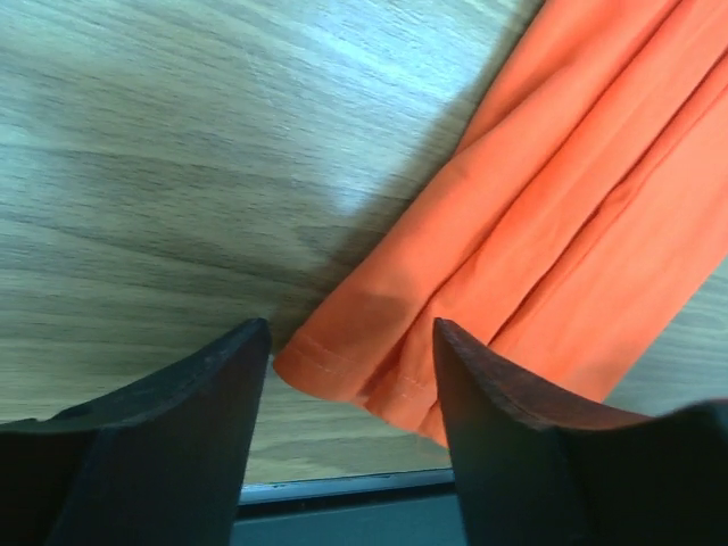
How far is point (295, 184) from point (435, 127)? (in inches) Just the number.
2.0
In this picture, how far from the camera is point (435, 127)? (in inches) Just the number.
5.8
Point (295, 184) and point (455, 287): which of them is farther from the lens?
point (455, 287)
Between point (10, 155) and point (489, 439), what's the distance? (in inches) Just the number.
4.9
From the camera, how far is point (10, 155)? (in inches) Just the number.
4.1
